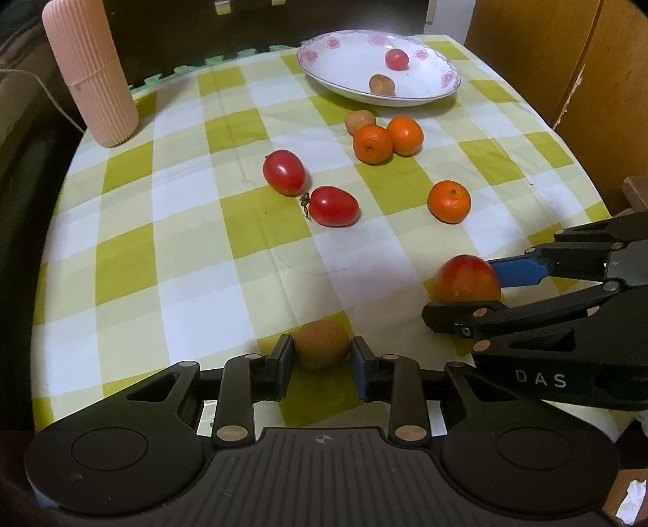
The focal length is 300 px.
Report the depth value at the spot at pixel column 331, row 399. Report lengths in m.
0.160 m
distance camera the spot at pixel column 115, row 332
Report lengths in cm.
16.8 cm
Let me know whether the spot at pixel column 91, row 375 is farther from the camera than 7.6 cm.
yes
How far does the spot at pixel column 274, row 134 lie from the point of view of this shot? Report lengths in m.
0.256 m
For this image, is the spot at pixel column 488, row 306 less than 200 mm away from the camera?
yes
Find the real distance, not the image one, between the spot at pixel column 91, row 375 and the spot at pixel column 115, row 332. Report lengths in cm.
3.7 cm
